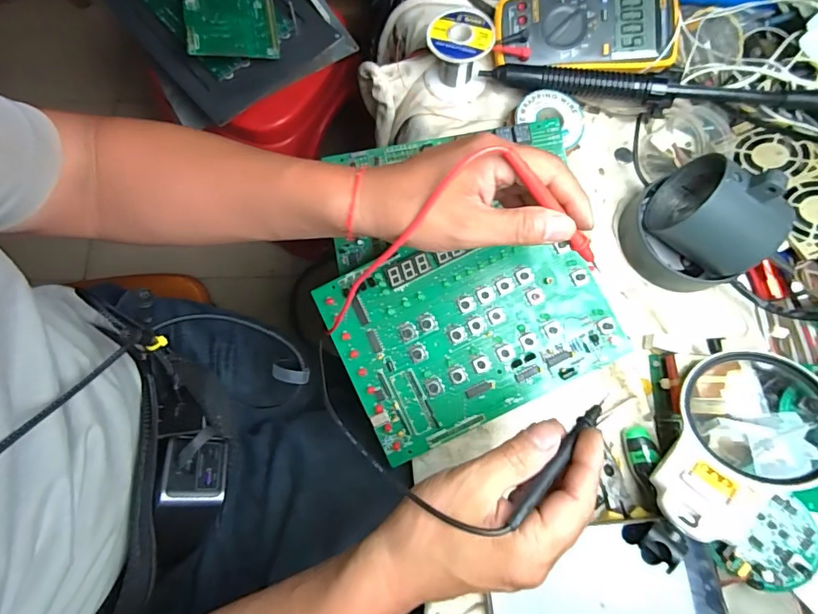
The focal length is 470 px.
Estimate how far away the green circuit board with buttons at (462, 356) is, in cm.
38.7
